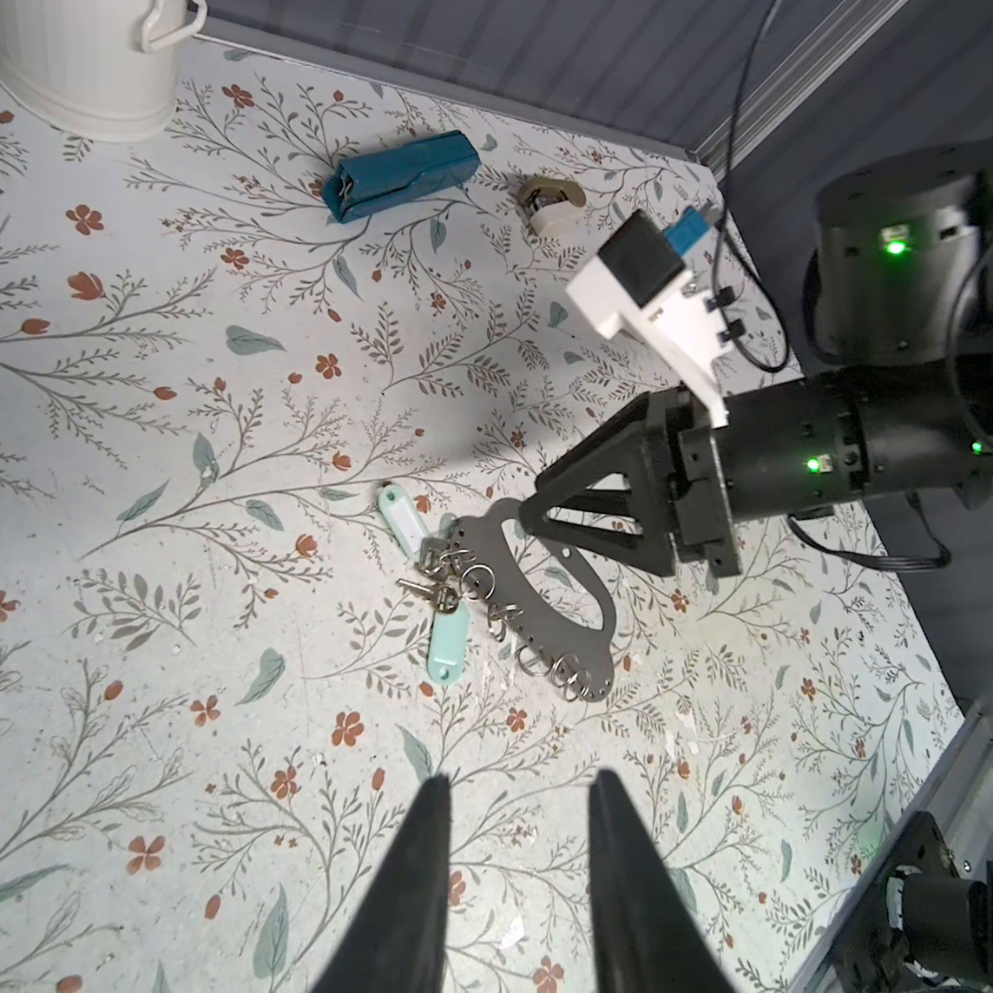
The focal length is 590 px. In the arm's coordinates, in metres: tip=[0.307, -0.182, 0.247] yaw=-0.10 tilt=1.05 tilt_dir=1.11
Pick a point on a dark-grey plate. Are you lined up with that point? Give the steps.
Dark-grey plate: pixel (531, 618)
Where the gripper would land if lowered vertically: (248, 805)
Offset right in the image ≈ 0.158 m
Offset up in the image ≈ 0.101 m
Image right, in the arm's axes = (cos(yaw), sin(yaw)) = (cos(-0.10), sin(-0.10)) = (0.995, -0.100)
Image up, in the arm's axes = (-sin(yaw), cos(yaw)) = (0.100, 0.995)
Move = offset right × image right + offset up × image up = 0.158 × (0.995, -0.100) + 0.101 × (0.100, 0.995) = (0.167, 0.085) m
Target = tip + move = (0.307, -0.182) + (0.167, 0.085) = (0.474, -0.097) m
Distance to move = √(0.167² + 0.085²) = 0.187 m
Lined up (within 0.02 m)? 0.187 ≥ 0.02, so no
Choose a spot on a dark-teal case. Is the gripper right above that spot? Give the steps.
Dark-teal case: pixel (401, 175)
Where the gripper would land if lowered vertically: (248, 805)
Offset right in the image ≈ 0.025 m
Offset up in the image ≈ 0.373 m
Image right, in the arm's axes = (cos(yaw), sin(yaw)) = (cos(-0.10), sin(-0.10)) = (0.995, -0.100)
Image up, in the arm's axes = (-sin(yaw), cos(yaw)) = (0.100, 0.995)
Move = offset right × image right + offset up × image up = 0.025 × (0.995, -0.100) + 0.373 × (0.100, 0.995) = (0.062, 0.369) m
Target = tip + move = (0.307, -0.182) + (0.062, 0.369) = (0.369, 0.187) m
Distance to move = √(0.062² + 0.369²) = 0.374 m
Lined up (within 0.02 m)? 0.374 ≥ 0.02, so no
